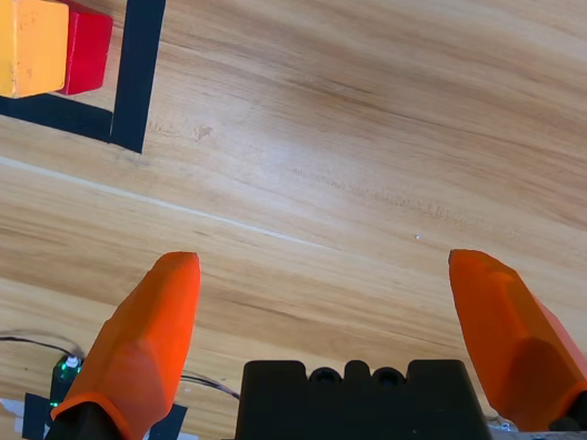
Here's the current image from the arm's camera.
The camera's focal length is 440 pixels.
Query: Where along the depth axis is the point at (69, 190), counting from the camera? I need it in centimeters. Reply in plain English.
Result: From where the picture was taken, the point at (69, 190) is about 28.7 centimeters away.
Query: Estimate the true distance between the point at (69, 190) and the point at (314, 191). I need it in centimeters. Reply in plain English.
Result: The segment joining the point at (69, 190) and the point at (314, 191) has a length of 15.9 centimeters.
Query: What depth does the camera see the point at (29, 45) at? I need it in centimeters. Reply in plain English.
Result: The z-distance from the camera to the point at (29, 45) is 18.5 centimeters.
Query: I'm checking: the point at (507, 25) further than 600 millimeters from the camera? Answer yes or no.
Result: no
